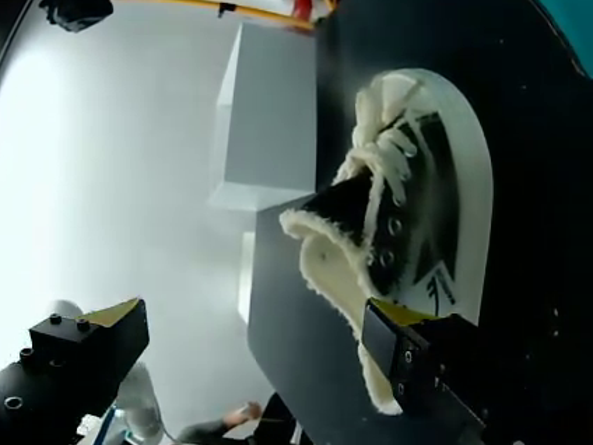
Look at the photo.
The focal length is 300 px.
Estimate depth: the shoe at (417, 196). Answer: 6.4 in
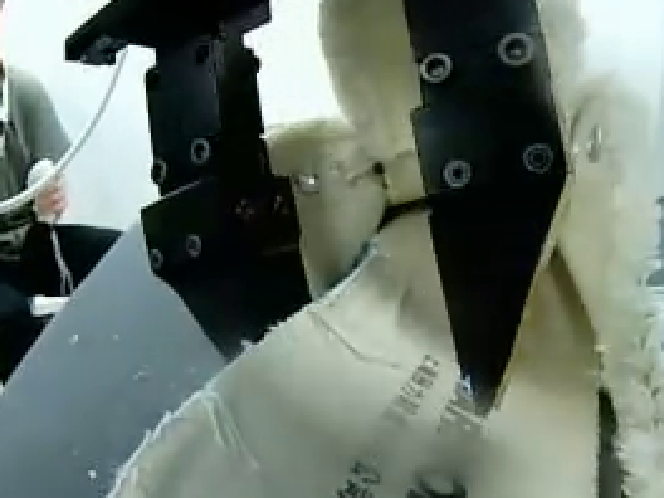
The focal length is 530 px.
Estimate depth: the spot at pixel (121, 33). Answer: 4.5 in
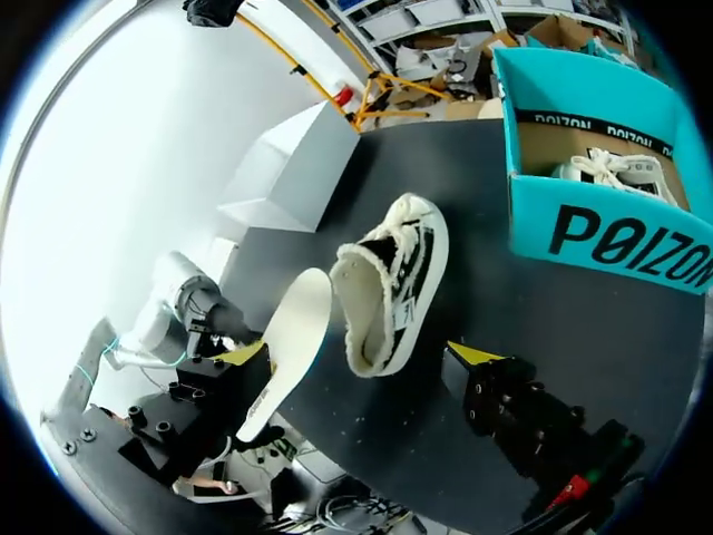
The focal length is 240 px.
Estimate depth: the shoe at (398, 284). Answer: 9.8 in
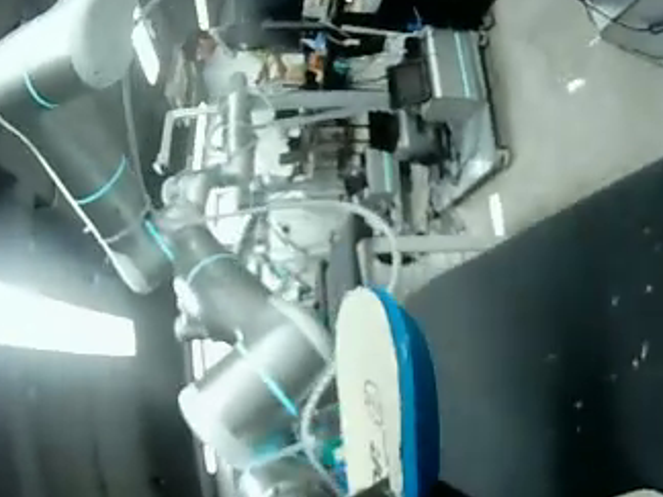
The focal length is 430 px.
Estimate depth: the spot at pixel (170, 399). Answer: 194.1 in
